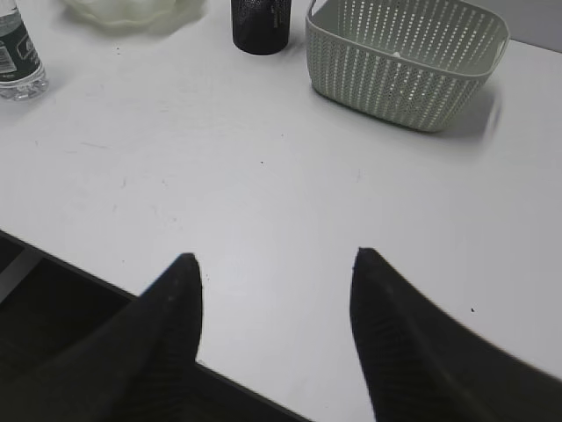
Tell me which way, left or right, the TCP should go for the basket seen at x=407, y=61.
right

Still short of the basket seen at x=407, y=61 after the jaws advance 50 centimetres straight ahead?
no

